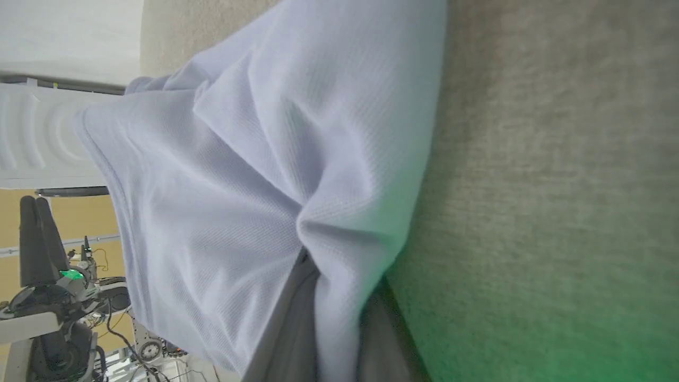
**Question:** At what distance from the camera does the spot at pixel (x=45, y=69) appear in m?
**Answer:** ~0.941 meters

**Question:** Length of the straight line joining the spot at pixel (x=208, y=225) and the spot at pixel (x=60, y=72) in m?
**Answer:** ~1.428 meters

**Question:** The spot at pixel (x=80, y=81) — depth in m?
**Answer:** ~1.089 meters

